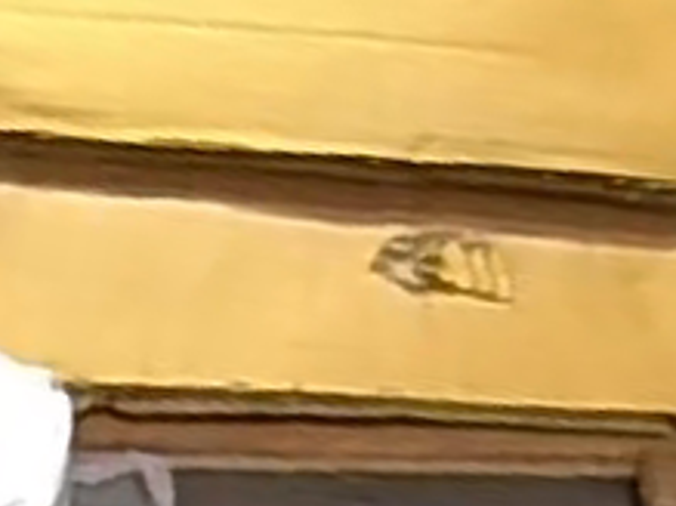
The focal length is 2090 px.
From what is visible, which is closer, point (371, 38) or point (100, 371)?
point (100, 371)

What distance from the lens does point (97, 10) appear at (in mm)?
685

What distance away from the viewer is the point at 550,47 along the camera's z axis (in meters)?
0.707

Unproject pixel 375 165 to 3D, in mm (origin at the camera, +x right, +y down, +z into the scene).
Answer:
(12, -28, 673)

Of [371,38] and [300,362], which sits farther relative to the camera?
[371,38]

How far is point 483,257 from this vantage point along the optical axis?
661mm

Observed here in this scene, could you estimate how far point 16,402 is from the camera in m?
0.568

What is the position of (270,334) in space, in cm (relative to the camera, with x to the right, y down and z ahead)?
(-2.0, 2.4, 62.0)

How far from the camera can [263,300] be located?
630 mm

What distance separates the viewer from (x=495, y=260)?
0.663 meters

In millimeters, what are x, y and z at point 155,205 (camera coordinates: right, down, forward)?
(-57, -15, 650)

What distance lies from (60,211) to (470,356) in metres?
0.133

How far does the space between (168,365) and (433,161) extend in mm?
122

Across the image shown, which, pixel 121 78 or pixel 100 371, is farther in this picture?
pixel 121 78

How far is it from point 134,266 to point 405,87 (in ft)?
0.389

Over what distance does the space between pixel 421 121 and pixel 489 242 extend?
4.7 centimetres

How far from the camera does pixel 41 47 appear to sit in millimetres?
673

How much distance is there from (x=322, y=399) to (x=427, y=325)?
0.043m

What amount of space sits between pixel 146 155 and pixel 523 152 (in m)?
0.122

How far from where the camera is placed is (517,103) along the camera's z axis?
27.21 inches

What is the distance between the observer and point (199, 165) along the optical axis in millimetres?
661
